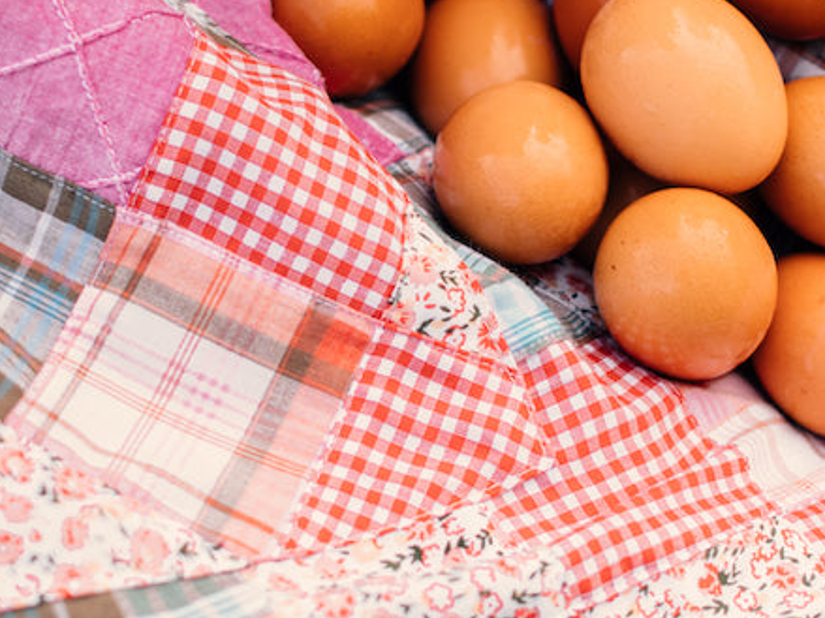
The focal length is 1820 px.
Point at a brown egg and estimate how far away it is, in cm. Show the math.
Position in the image: (684, 87)
Endpoints: (606, 4), (767, 175)
Apparent size = √((767 − 606)² + (175 − 4)²) = 235 px
Real size ≈ 5.5 cm
Distance = focal length × real size ÷ apparent size = 1820 × 5.5 ÷ 235 = 42.6 cm
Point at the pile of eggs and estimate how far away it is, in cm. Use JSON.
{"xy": [639, 81], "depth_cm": 42.1}
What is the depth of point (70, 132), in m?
0.38
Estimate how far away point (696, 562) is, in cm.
38.3
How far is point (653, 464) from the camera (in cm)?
39.7
